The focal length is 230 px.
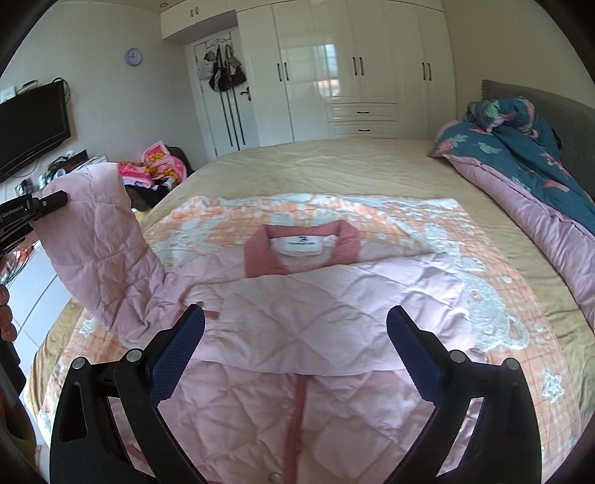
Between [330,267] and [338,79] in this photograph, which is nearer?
[330,267]

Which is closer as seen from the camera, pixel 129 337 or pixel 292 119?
pixel 129 337

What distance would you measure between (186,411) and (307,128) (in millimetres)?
2624

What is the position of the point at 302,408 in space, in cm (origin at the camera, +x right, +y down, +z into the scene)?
(0.7, 19.3, 21.8)

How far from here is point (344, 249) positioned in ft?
1.391

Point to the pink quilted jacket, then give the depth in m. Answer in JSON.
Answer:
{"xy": [298, 309], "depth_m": 0.305}

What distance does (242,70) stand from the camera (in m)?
2.283

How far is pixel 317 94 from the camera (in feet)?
6.847

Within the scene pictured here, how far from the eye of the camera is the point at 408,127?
216.1cm

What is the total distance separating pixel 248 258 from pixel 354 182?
540 millimetres

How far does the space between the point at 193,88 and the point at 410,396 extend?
3767 mm

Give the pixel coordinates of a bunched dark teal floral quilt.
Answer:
[521, 149]

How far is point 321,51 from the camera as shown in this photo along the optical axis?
69.64 inches

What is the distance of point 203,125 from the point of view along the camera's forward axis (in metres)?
2.906

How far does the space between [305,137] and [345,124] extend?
0.485 m

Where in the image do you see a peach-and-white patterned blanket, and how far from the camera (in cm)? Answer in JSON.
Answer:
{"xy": [465, 238], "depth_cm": 44.8}

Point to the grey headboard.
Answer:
[550, 112]

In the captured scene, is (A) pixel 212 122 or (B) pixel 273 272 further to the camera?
(A) pixel 212 122

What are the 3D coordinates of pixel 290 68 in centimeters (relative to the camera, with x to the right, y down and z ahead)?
(-5.8, -189.9, 192.5)

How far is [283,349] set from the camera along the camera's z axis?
0.261m

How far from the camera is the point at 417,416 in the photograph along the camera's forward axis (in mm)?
177
